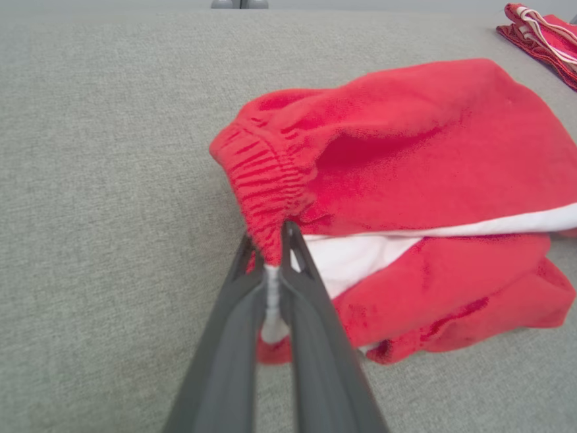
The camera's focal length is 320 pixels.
Between the garment at (421,146) and the spot at (159,4), how far is it, in cm? Don't use digits.
Answer:
fifty-seven centimetres
Find the depth of the garment at (421,146). I need it in cm. Don't use digits.
Answer:
sixteen centimetres
How far apart are the spot at (89,329) and the spot at (480,216) in real space, point to point, in cm? Don't use digits.
Answer:
nineteen centimetres
What's the z-distance of the spot at (161,316) from the camera, in cm? Don't use digits.
Answer:
fifteen centimetres
is the spot at (159,4) closer than 120 centimetres to the camera
Return a boolean.
Answer:
true
From where this photo was taken, how far away is the spot at (480,216), in cm? Don't use digits.
Answer:
sixteen centimetres
the spot at (568,96) or the spot at (267,196) nearer to camera
Answer:
the spot at (267,196)
